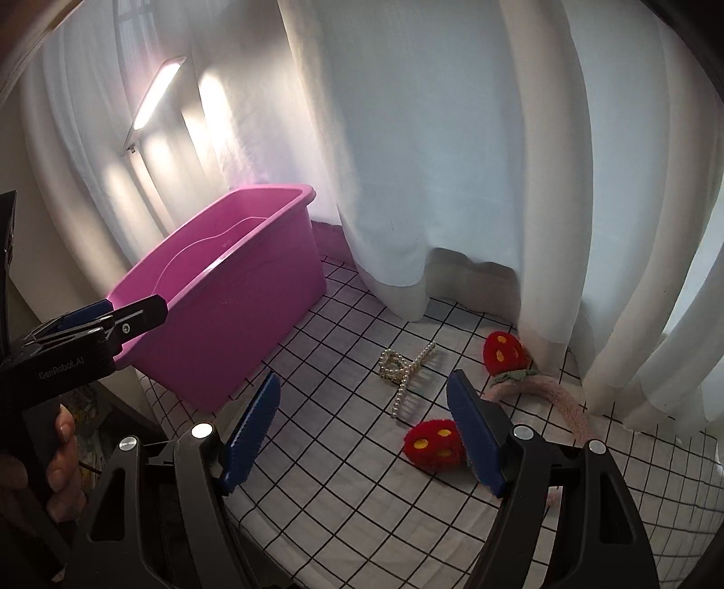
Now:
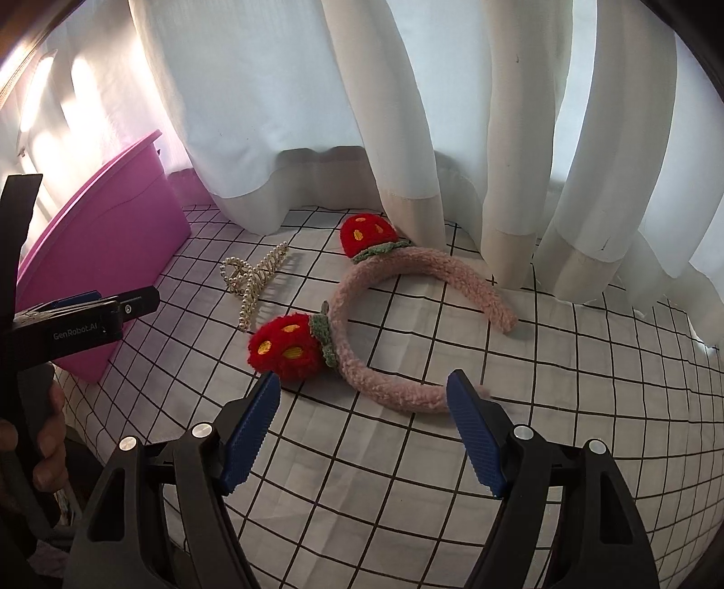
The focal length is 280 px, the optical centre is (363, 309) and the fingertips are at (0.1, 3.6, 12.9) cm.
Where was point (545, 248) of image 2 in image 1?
[628, 390]
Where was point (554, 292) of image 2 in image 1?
[624, 421]
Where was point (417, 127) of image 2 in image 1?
[578, 283]
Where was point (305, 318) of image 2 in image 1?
[455, 425]
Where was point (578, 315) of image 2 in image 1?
[635, 440]
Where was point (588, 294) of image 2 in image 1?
[646, 426]
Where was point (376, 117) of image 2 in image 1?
[550, 264]
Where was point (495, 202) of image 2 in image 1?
[607, 362]
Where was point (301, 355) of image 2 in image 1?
[449, 455]
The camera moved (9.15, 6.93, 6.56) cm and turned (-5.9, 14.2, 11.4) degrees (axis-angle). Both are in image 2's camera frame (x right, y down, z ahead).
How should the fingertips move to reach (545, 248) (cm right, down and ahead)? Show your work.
Match in image 1: (628, 390)
Lens distortion: too large to triangulate
Depth ≈ 21.6 cm
Right of the camera ≈ 17.0 cm
Down from the camera ≈ -5.7 cm
Offset = (right, down, depth) − fingertips = (17.0, -5.7, 21.6) − (0.1, 3.6, 12.9) = (16.9, -9.3, 8.7) cm
If I closed now, would that point be between the fingertips? no
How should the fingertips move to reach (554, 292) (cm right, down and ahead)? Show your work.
Match in image 1: (624, 421)
Lens distortion: too large to triangulate
Depth ≈ 22.6 cm
Right of the camera ≈ 18.7 cm
Down from the camera ≈ -1.7 cm
Offset = (right, down, depth) − fingertips = (18.7, -1.7, 22.6) − (0.1, 3.6, 12.9) = (18.6, -5.3, 9.7) cm
If I closed now, would that point be between the fingertips? no
